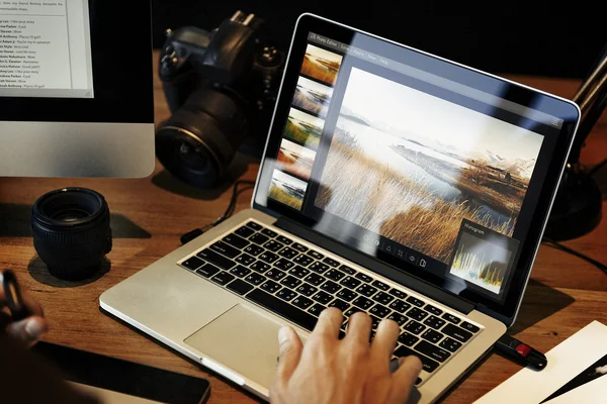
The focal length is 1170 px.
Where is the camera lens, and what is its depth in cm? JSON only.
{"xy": [202, 137], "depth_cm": 112.3}
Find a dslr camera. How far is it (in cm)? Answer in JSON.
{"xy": [217, 96], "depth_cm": 114.9}
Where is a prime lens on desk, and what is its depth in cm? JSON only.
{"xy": [71, 231], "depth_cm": 98.4}
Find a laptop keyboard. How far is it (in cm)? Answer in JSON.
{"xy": [325, 288], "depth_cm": 100.5}
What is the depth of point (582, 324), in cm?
102.1
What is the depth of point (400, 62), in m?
1.013
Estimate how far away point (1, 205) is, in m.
1.114
